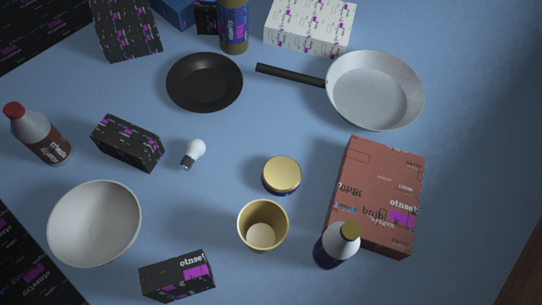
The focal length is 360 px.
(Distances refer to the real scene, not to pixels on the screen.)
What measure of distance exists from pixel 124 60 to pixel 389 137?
2.201ft

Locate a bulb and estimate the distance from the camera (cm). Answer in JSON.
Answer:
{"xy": [192, 154], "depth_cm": 76.0}

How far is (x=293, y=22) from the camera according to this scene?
0.917 metres

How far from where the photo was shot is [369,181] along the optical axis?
731mm

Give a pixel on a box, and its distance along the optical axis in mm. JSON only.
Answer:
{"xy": [205, 17], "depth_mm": 904}

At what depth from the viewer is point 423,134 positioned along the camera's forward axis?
861 millimetres

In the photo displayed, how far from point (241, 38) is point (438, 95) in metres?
0.514

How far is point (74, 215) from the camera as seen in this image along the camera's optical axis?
698mm

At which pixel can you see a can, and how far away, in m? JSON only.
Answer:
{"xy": [280, 175], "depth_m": 0.750}

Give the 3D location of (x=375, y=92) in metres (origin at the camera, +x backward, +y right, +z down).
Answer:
(-0.902, 0.260, -0.148)

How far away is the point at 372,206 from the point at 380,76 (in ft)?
1.248

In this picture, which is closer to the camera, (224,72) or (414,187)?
(414,187)

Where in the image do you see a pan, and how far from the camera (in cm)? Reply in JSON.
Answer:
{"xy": [366, 89], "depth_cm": 90.5}

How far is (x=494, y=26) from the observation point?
104.2 cm

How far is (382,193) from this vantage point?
721 millimetres

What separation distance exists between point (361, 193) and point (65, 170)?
615mm

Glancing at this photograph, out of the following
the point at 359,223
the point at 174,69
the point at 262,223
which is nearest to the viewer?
the point at 359,223

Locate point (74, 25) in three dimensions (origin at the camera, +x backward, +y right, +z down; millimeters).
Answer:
(-2038, -1105, -717)

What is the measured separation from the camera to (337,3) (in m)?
0.958

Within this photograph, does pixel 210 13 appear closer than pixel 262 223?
No

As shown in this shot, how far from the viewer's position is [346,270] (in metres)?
0.707
